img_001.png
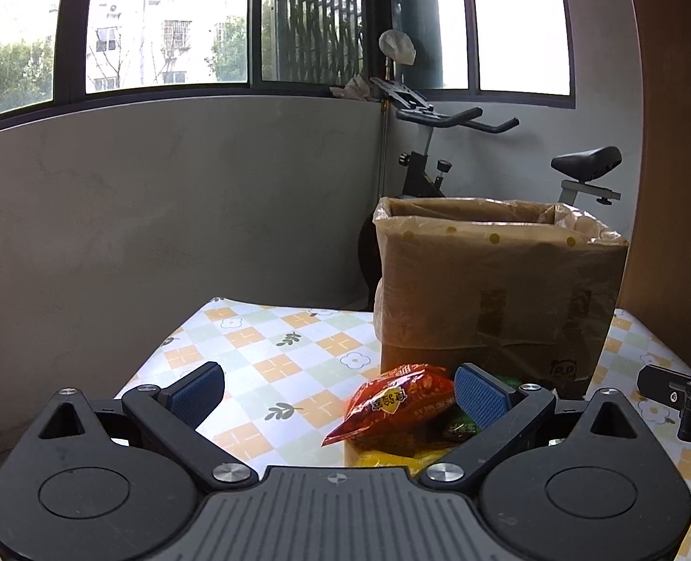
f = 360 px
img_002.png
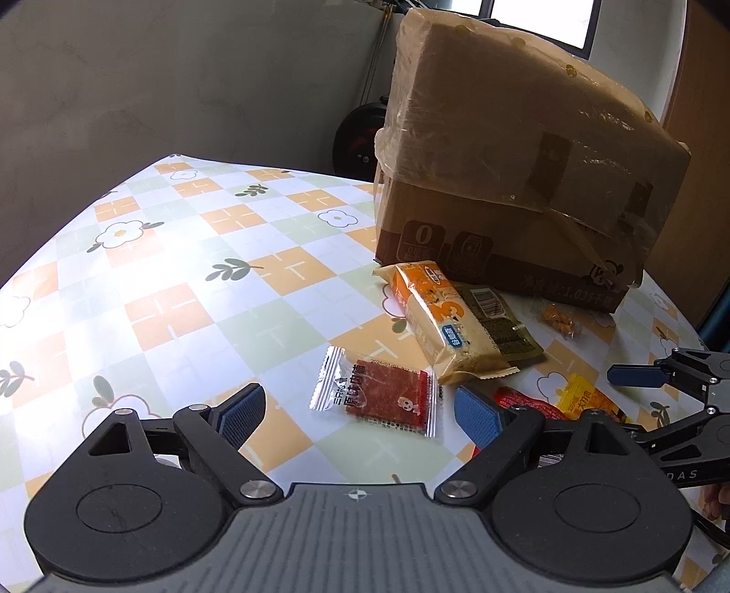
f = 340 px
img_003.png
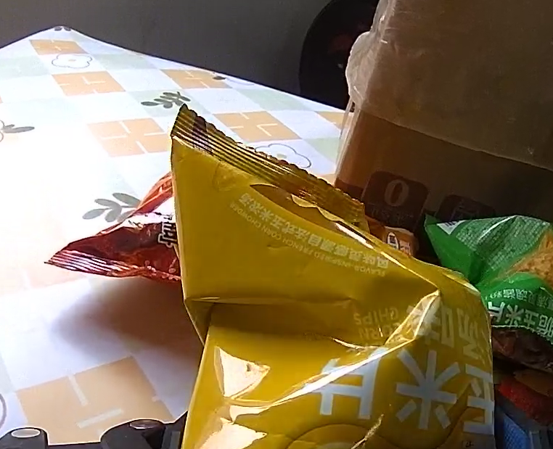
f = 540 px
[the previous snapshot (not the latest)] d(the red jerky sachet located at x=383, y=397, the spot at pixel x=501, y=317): 138 mm
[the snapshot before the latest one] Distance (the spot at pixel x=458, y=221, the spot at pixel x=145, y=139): 981 mm
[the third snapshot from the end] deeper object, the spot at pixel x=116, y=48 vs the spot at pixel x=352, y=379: the spot at pixel x=116, y=48
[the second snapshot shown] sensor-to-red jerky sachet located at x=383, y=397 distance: 194 mm
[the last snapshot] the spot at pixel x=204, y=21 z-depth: 1276 mm
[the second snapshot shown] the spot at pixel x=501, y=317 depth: 272 mm
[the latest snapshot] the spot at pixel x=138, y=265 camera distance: 225 mm
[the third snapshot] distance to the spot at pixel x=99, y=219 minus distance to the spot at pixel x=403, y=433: 198 mm
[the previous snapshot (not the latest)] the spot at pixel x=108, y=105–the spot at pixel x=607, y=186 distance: 1082 mm
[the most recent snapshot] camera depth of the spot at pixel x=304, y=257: 115 mm
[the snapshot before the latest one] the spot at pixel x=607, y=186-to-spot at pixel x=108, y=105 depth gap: 390 mm
